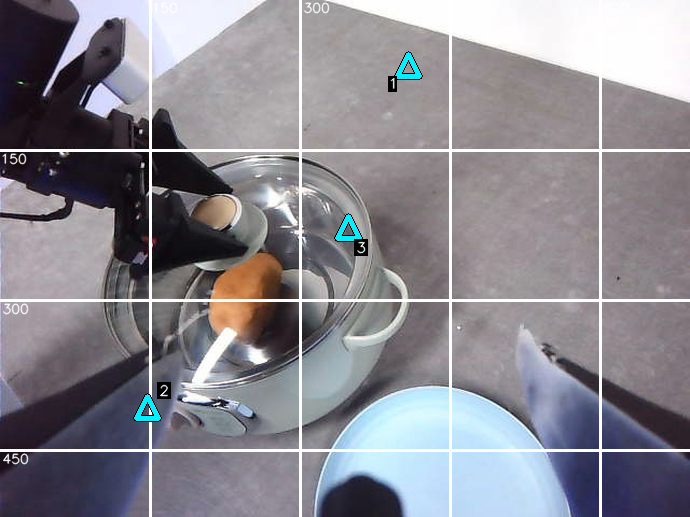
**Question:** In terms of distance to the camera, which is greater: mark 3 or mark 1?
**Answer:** mark 1

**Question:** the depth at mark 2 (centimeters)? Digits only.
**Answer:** 10.8

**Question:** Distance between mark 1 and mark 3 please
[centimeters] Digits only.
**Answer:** 43.8

